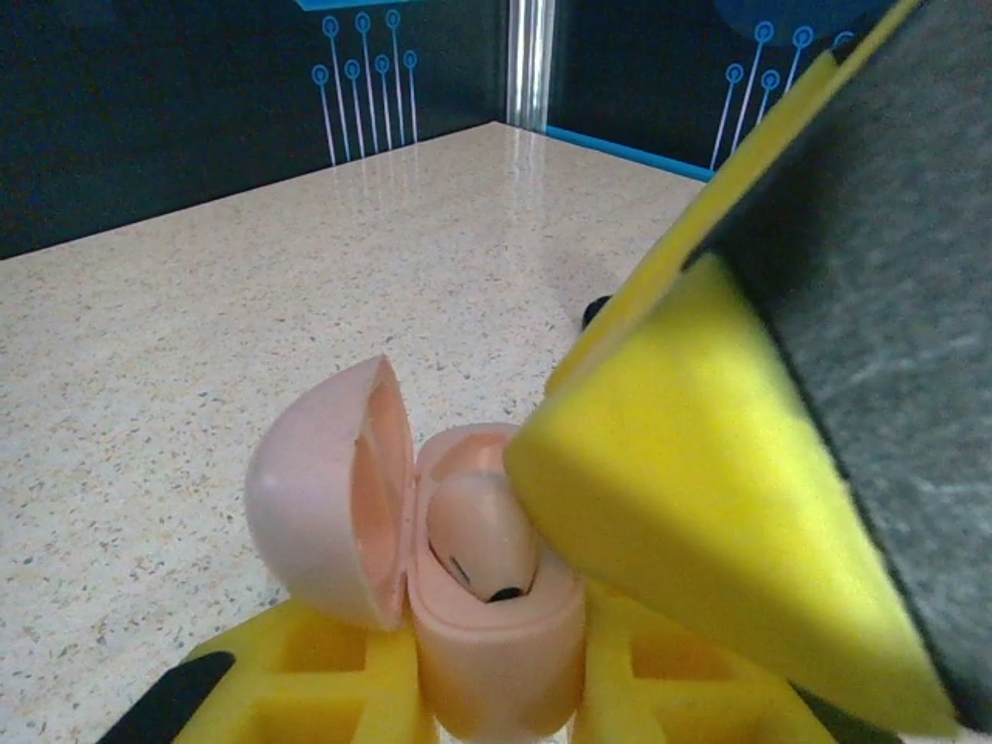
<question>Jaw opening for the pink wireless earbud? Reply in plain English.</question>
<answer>I'd say 1.1 cm.</answer>
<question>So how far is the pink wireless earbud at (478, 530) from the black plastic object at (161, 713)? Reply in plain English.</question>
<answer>3.3 cm</answer>
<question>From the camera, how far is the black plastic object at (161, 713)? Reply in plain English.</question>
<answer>Close to 5.4 cm.</answer>
